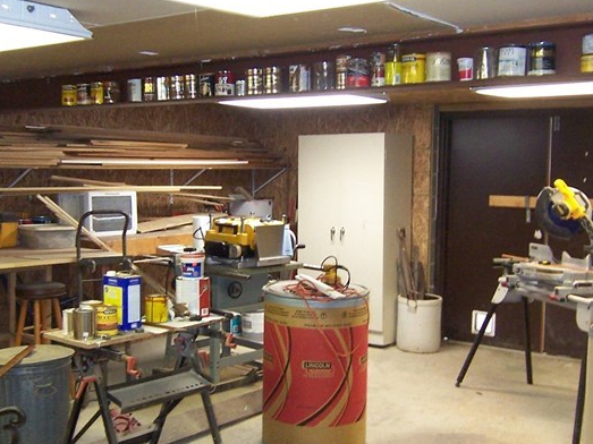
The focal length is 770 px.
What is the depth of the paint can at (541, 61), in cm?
320.0
